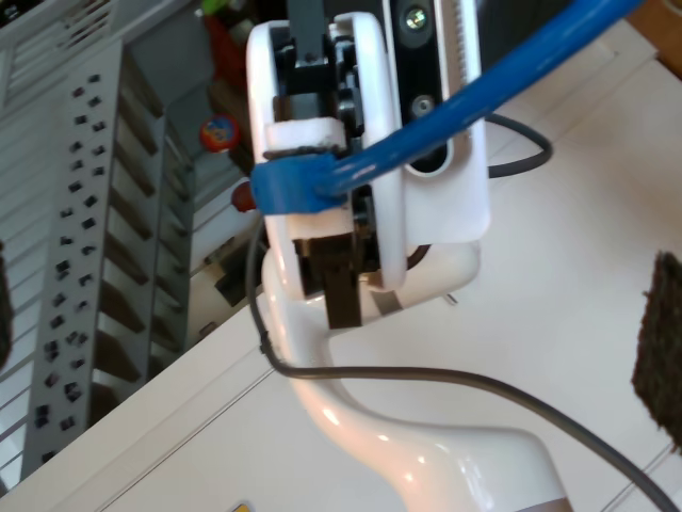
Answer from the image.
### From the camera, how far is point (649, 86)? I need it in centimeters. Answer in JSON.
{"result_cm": 193.6}

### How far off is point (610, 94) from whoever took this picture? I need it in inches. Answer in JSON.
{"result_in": 76.0}

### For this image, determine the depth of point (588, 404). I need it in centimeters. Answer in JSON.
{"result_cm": 160.9}

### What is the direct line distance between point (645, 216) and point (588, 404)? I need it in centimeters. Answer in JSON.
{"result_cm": 55.0}

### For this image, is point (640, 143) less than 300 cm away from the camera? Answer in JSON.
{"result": true}

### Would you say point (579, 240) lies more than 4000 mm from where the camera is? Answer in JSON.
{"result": false}

